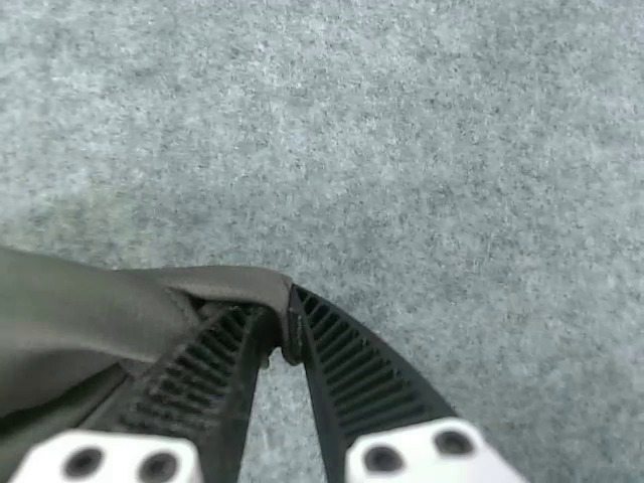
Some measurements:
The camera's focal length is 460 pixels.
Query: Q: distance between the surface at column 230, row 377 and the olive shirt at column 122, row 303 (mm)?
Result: It's about 49 mm.
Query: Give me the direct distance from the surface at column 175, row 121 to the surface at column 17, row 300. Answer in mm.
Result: Somewhere around 75 mm.
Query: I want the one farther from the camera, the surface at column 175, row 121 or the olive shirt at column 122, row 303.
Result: The surface at column 175, row 121, I'd say.
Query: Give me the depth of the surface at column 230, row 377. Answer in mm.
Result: It's about 99 mm away.
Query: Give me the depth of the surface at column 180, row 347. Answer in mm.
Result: I'd estimate 103 mm.
